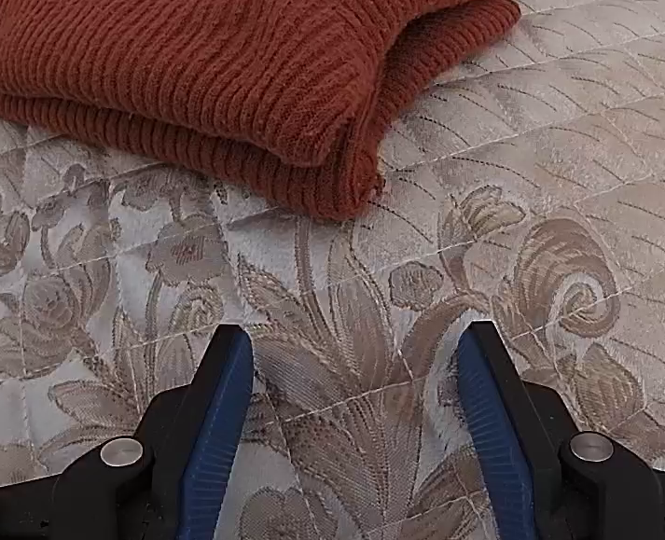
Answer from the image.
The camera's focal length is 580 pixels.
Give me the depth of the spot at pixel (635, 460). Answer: Approx. 7.4 cm
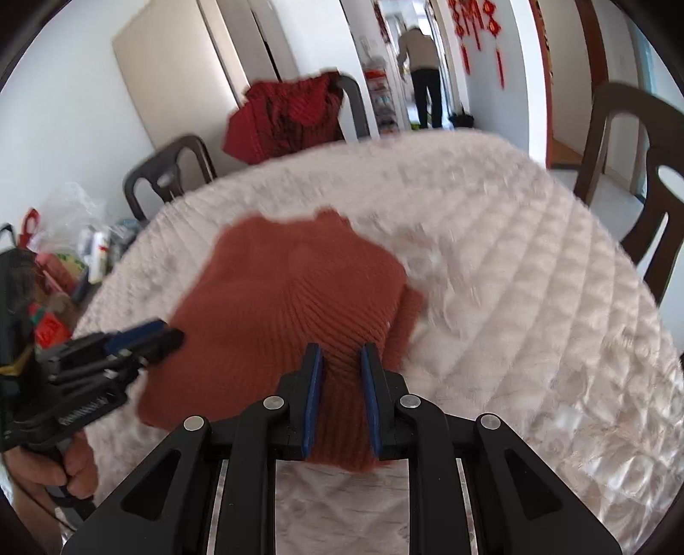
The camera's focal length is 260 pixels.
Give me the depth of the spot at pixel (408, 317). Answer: Approx. 14.9 cm
